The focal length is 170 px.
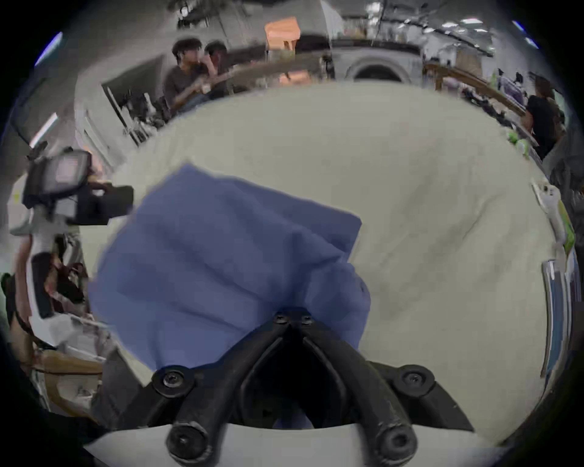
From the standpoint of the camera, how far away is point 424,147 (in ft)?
0.556

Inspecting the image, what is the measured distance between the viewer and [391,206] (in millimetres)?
131

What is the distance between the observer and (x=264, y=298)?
0.543ft

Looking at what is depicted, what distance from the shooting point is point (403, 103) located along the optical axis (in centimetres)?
28.7

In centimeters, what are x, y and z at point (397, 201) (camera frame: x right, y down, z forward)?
(9.2, -2.8, 13.2)

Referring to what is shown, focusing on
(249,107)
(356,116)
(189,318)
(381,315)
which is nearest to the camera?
(381,315)

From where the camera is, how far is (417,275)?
97 mm

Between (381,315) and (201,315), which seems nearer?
(381,315)

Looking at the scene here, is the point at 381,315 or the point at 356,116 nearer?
the point at 381,315

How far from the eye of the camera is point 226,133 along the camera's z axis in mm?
306

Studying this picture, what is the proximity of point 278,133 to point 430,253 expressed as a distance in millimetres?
263

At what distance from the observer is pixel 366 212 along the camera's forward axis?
13.3 cm

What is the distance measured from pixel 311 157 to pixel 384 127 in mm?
145

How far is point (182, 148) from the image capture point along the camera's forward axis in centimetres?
34.0

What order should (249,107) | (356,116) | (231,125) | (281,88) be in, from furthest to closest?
(281,88)
(249,107)
(231,125)
(356,116)

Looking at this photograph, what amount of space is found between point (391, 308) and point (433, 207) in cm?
10.0

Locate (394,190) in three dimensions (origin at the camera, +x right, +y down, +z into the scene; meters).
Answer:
(0.095, -0.041, 0.140)

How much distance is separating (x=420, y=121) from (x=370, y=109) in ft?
0.340

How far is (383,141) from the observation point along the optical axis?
188 mm

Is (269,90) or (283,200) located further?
(269,90)

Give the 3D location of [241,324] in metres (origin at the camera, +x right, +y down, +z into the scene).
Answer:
(-0.050, 0.092, 0.155)

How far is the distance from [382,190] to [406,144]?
0.367 feet

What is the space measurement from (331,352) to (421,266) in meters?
0.084
